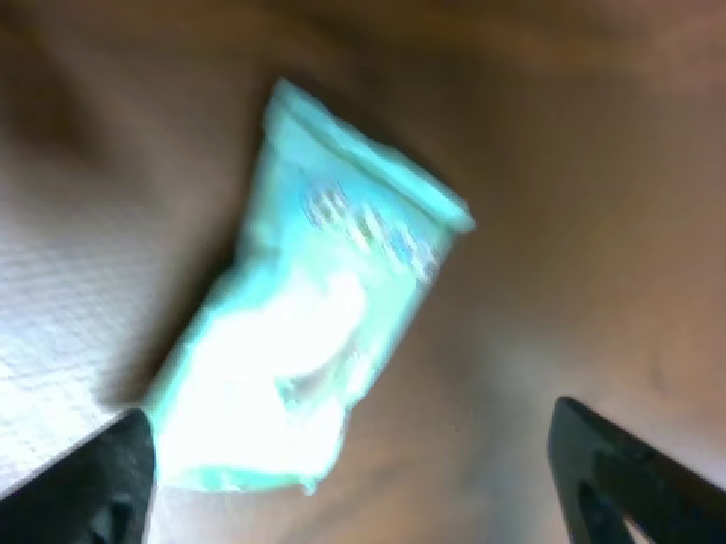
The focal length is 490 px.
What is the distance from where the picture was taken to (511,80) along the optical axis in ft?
0.648

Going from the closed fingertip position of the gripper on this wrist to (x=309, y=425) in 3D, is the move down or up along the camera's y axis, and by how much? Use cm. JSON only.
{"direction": "down", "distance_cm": 2.2}

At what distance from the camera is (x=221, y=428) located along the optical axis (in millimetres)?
165

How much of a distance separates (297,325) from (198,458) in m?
0.058

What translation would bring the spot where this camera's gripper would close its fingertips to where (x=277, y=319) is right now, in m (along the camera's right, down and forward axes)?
(-0.024, -0.019, 0.066)

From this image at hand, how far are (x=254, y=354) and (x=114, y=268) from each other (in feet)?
0.169

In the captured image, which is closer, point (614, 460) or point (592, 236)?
point (614, 460)

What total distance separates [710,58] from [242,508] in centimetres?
31.5

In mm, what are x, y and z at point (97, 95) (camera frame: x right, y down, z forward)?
(-71, -47, 127)

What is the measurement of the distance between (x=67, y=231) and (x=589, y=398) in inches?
12.01

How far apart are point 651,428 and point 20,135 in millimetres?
430

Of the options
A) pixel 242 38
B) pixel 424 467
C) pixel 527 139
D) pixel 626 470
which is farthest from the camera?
pixel 424 467

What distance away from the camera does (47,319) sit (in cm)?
13.8

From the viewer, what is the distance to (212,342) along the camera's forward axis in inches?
6.10

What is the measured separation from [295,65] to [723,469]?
57.8cm

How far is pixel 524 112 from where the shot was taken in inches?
8.12

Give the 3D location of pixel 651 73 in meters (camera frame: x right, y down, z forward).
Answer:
(0.138, -0.095, 0.239)

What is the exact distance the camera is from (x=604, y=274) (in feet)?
0.914

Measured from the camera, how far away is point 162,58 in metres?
0.132

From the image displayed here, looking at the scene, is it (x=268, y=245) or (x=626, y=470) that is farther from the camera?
(x=268, y=245)

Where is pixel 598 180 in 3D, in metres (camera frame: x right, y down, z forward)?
(0.116, -0.045, 0.246)

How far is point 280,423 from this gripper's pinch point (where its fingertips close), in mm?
86

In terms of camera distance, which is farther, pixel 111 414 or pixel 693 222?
pixel 693 222

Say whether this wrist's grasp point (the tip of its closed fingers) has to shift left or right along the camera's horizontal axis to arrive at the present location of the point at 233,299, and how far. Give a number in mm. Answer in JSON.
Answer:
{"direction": "left", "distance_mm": 37}

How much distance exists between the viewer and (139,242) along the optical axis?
14.5 centimetres

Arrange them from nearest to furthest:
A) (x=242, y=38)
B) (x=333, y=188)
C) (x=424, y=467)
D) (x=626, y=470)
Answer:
(x=626, y=470) < (x=242, y=38) < (x=333, y=188) < (x=424, y=467)

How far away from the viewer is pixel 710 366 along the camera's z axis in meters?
0.398
